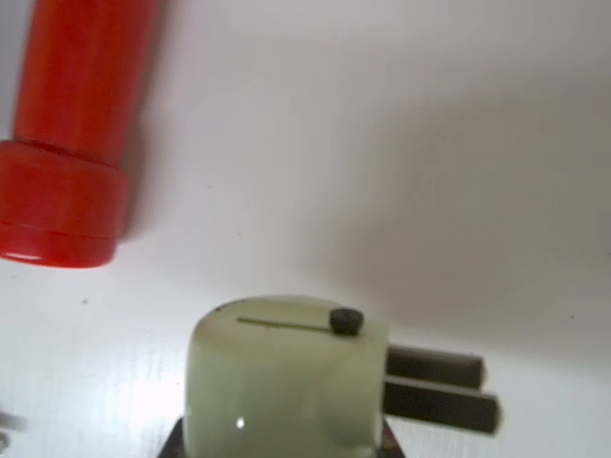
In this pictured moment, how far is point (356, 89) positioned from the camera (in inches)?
5.60

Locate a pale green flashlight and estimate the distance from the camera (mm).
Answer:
(282, 411), 71 mm

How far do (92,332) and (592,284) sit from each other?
0.598 feet

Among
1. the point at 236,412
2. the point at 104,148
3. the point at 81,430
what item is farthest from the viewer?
the point at 81,430

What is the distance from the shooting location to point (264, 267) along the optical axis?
0.147 m

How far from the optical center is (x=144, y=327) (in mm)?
152

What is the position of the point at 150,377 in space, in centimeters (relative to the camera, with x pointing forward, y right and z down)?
(15.3, -6.0, 5.3)

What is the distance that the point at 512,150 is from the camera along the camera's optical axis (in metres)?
0.142

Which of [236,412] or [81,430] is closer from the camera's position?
[236,412]

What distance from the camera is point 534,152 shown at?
0.142m

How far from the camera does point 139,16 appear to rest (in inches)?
5.20

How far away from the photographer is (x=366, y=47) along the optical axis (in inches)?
5.56

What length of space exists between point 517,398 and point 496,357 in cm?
1.5

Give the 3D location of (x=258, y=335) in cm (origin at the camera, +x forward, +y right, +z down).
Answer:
(7.3, -0.9, 1.8)

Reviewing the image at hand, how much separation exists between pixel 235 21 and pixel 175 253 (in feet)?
0.270

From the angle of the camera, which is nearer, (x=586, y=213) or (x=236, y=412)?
(x=236, y=412)

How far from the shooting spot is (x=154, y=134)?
0.146 meters

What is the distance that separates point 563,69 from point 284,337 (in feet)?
0.432
